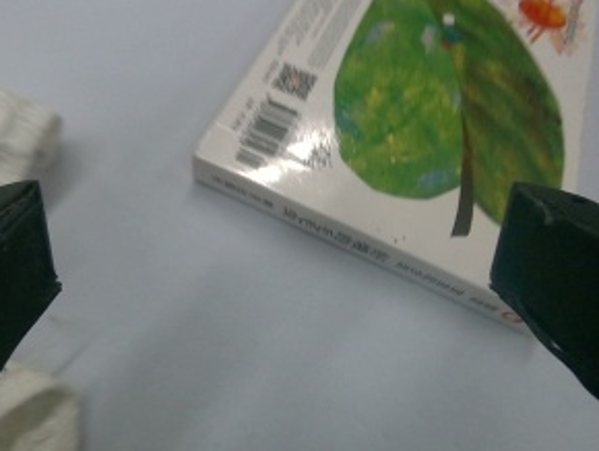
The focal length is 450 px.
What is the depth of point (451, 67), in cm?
18.5
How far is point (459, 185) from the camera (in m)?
0.158
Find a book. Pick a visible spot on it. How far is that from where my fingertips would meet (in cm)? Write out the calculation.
Where the fingertips would meet: at (282, 232), depth ≈ 11.4 cm
Book: at (403, 106), depth ≈ 17.2 cm
Forward = object depth - fingertip depth = 17.2 - 11.4 = 5.8 cm
Right of the fingertips ≈ 5.2 cm
Down from the fingertips ≈ -4.5 cm
Distance = √(forward² + right² + down²) = √(5.8² + 5.2² + (-4.5)²) = 9.0 cm
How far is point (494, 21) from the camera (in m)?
0.202
